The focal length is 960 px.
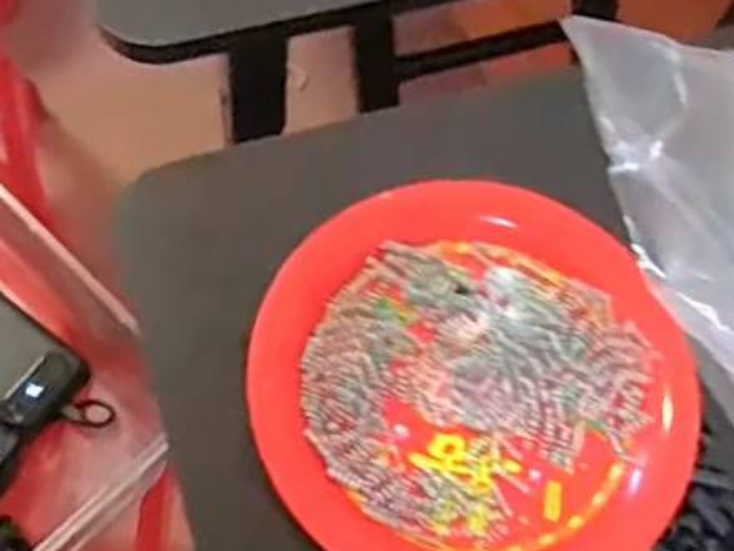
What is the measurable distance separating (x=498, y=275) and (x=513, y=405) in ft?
0.187

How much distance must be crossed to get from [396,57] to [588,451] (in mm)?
328

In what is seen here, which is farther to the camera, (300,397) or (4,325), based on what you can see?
(4,325)

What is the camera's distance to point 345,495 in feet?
1.158

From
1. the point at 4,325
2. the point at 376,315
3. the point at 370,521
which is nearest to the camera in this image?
the point at 370,521

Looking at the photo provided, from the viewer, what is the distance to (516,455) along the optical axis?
372 millimetres

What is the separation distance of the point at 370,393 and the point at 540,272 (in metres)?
0.091

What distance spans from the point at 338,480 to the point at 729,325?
153mm

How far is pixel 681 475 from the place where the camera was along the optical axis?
14.27 inches

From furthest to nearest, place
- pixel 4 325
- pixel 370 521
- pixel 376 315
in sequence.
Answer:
pixel 4 325 > pixel 376 315 > pixel 370 521

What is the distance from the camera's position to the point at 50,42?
4.318 feet

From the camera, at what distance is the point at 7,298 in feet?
2.145

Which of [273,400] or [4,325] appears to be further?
[4,325]

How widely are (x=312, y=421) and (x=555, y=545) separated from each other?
3.97 inches

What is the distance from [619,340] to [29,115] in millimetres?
956

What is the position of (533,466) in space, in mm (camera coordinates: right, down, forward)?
(63, 73, 371)

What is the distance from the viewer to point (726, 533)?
35.8 cm

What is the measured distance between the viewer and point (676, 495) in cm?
36.0

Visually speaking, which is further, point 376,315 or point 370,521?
point 376,315

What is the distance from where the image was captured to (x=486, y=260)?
15.99 inches

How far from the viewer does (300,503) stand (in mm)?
347

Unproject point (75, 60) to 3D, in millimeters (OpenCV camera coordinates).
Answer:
(-408, -300, 1336)

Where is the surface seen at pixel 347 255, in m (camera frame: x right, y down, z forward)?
(-0.008, -0.008, 0.393)
